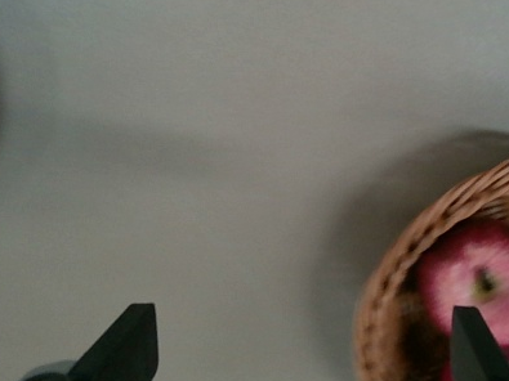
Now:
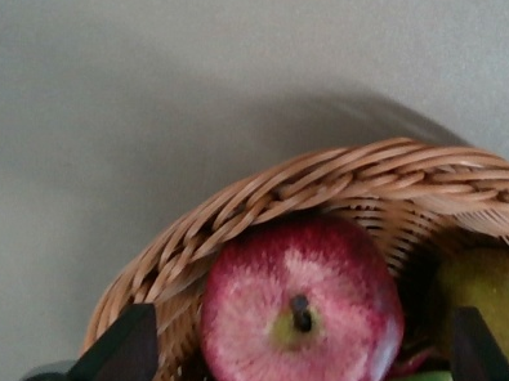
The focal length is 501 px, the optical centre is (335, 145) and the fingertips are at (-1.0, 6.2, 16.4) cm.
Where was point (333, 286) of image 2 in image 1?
[498, 258]
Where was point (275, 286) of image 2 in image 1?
[464, 267]
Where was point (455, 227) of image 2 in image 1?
out of view
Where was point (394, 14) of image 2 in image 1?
[472, 76]
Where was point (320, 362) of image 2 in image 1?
[504, 305]
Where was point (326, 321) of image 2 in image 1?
[500, 280]
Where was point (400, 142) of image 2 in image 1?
out of view
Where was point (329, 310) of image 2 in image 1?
[500, 274]
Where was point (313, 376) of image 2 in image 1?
[503, 314]
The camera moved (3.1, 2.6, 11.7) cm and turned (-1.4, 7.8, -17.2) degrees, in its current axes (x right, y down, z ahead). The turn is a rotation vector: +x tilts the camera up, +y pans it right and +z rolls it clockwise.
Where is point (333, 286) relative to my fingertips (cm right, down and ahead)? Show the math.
Match in image 1: (498, 258)
Lens distortion: small
Without the rotation = (498, 258) rotated by (1.4, -7.8, 17.2) degrees = (389, 274)
Disparity in x = 389 - 333 = 56 px
Pixels from centre = 389 - 335 = 54 px
Depth = (focal length * move right - pixels from centre * move ahead) / disparity = (501 * 3.1 - 54 * 11.7) / 56 = (1553.1 - 631.8) / 56 = 921.3 / 56 = 16.5 cm
Right of the camera = (x - centre x) * depth / focal length = (333 - 335) * 16.5 / 501 = -0.1 cm
Down from the camera = (y - centre y) * depth / focal length = (286 - 145) * 16.5 / 501 = 4.6 cm
From the fingertips = (right, down, depth) - fingertips = (-0.1, 4.6, 16.5) - (-1.0, 6.2, 16.4) = (0.9, -1.6, 0.1) cm
Between the fingers? maybe
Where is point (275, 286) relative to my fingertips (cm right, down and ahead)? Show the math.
Match in image 1: (464, 267)
Lens distortion: small
Without the rotation = (464, 267) rotated by (1.4, -7.8, 17.2) degrees = (355, 274)
Disparity in x = 355 - 275 = 80 px
Pixels from centre = 355 - 335 = 20 px
Depth = (focal length * move right - pixels from centre * move ahead) / disparity = (501 * 3.1 - 20 * 11.7) / 80 = (1553.1 - 234) / 80 = 1319.1 / 80 = 16.5 cm
Right of the camera = (x - centre x) * depth / focal length = (275 - 335) * 16.5 / 501 = -2.0 cm
Down from the camera = (y - centre y) * depth / focal length = (286 - 145) * 16.5 / 501 = 4.6 cm
From the fingertips = (right, down, depth) - fingertips = (-2.0, 4.6, 16.5) - (-1.0, 6.2, 16.4) = (-1.0, -1.6, 0.1) cm
Between the fingers? maybe
